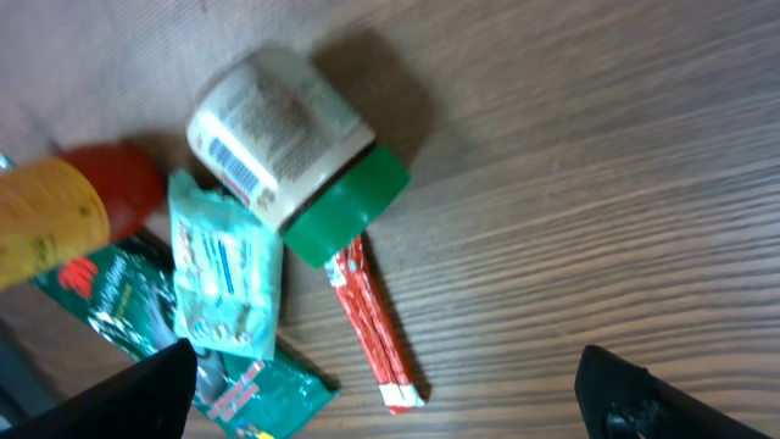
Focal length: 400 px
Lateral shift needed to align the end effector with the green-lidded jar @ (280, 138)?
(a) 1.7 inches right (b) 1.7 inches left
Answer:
b
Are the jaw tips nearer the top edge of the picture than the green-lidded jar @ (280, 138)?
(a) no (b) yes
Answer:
a
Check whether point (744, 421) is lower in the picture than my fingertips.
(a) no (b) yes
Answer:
b
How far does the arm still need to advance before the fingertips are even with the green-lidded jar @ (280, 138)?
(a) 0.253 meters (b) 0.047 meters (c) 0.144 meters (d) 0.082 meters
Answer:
d
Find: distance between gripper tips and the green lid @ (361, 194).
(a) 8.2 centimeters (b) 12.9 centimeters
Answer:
a
